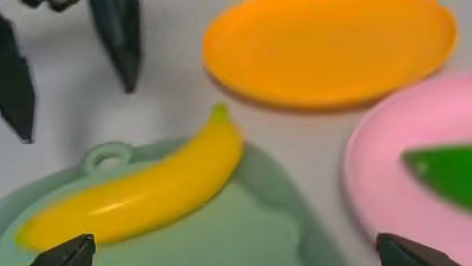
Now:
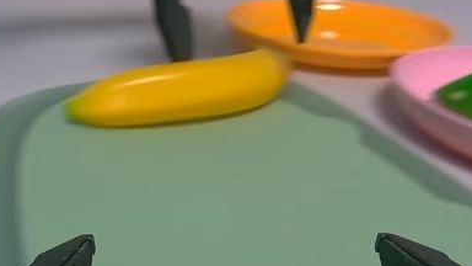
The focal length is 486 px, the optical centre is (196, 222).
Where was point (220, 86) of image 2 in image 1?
[158, 194]
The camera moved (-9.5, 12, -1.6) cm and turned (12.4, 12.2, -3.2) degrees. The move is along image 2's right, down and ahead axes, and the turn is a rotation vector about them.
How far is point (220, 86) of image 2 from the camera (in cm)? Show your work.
Same point in image 1: (158, 194)
Lens distortion: small
Without the rotation = (158, 194) rotated by (-12.4, -12.2, 3.2) degrees = (48, 296)
Shift in y = 296 − 86 = 210 px
Pixels from centre = 296 − 222 = 74 px
Depth = (focal length × move down − pixels from centre × move ahead) / shift = (486 × 12 − 74 × (-1.6)) / 210 = (5832 − (-118.4)) / 210 = 5950.4 / 210 = 28.3 cm
